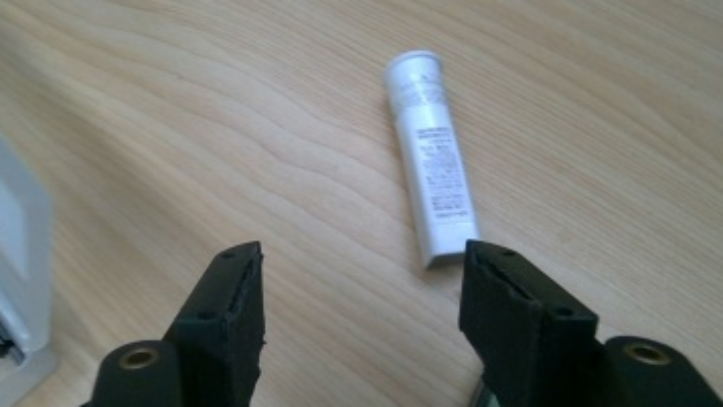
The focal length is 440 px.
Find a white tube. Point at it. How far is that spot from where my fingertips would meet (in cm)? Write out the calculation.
Where the fingertips would meet: at (360, 268), depth ≈ 11.2 cm
White tube: at (444, 213), depth ≈ 16.2 cm
Forward = object depth - fingertip depth = 16.2 - 11.2 = 5.0 cm
Right of the fingertips ≈ 3.5 cm
Down from the fingertips ≈ -1.7 cm
Total distance = √(forward² + right² + down²) = √(5.0² + 3.5² + (-1.7)²) = 6.3 cm
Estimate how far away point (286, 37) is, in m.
0.221
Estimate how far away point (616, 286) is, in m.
0.173
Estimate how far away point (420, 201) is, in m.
0.168
